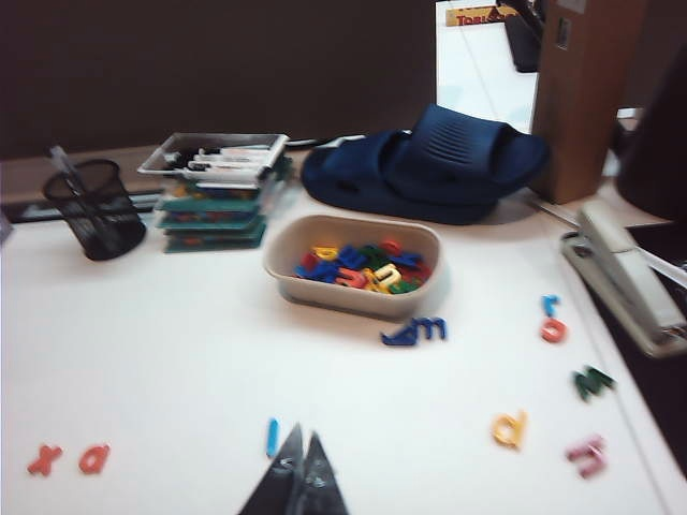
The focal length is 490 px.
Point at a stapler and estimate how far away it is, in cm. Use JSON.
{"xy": [602, 251], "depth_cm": 47.4}
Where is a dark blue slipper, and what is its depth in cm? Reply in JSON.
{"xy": [447, 172], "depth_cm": 55.6}
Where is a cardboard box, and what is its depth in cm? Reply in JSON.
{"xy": [590, 34], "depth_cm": 47.2}
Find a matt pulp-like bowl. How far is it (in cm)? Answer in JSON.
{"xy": [320, 230], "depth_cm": 57.5}
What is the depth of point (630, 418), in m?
0.39
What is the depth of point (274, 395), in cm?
44.8
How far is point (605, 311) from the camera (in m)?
0.47
